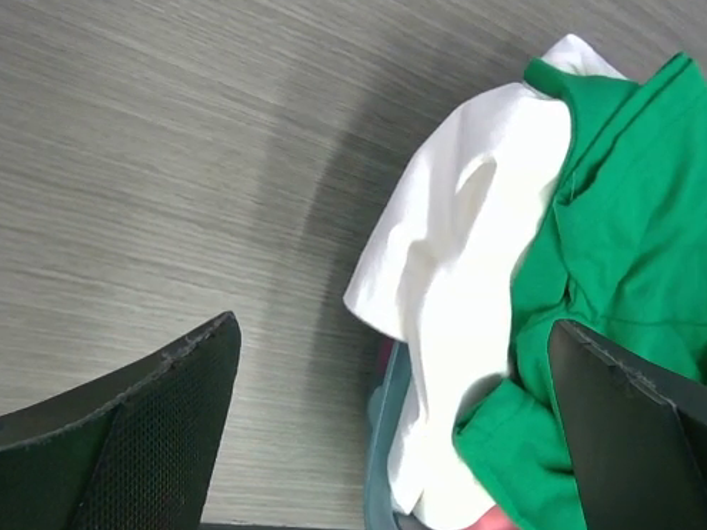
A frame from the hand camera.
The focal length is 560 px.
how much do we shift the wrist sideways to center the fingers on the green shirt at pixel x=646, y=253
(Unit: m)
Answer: 0.121 m to the right
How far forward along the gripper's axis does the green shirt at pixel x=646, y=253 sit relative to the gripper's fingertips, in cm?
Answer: 9.6 cm
